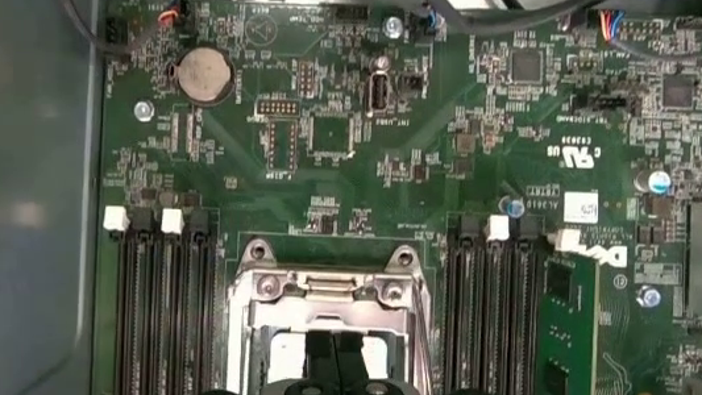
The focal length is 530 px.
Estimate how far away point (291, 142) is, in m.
0.200
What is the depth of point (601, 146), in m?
0.198
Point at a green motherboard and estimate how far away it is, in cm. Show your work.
Pixel: (341, 133)
Endpoints: (102, 216), (689, 240)
Apparent span = √((689 - 102)² + (240 - 216)²) = 587 px
True span ≈ 21.8 cm
Distance from the camera = focal length × true span / apparent span = 530 × 21.8 / 587 = 19.7 cm
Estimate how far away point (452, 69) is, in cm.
20.0
